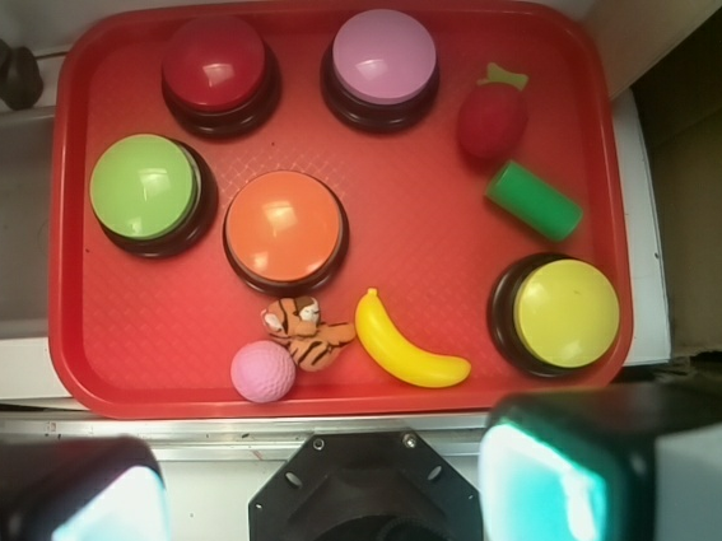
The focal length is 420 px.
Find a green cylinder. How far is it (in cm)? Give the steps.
Pixel: (517, 190)
Opposite edges: (496, 176), (574, 229)
Apparent span = sqrt((574 - 496)^2 + (229 - 176)^2) = 94 px
Actual span ≈ 6.4 cm
Depth = focal length * actual span / apparent span = 420 * 6.4 / 94 = 28.6 cm
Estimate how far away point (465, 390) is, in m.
0.289
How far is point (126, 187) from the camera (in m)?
0.278
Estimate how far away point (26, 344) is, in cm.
30.3
